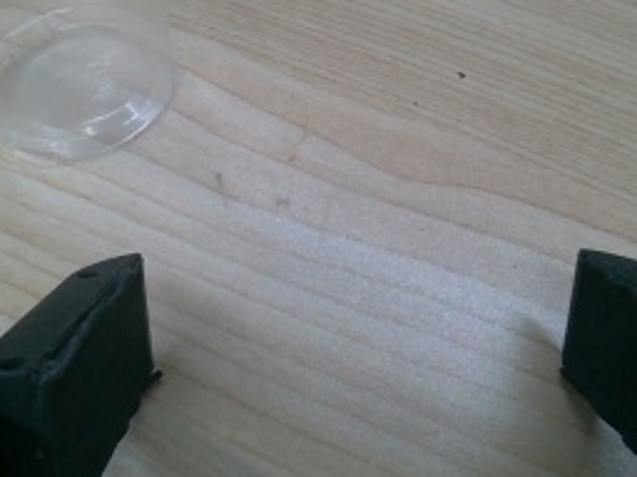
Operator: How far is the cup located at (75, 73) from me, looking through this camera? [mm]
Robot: About 134 mm from the camera.
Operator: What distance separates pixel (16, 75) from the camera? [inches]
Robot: Pixel (16, 75) sits about 5.2 in away.
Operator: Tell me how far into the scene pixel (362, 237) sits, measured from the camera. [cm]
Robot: Approximately 11.6 cm.
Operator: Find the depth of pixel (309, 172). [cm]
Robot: I'd say 12.4 cm.
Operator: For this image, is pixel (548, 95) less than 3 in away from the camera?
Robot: Nope
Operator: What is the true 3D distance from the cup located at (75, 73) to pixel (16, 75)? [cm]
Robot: Just about 1.4 cm.
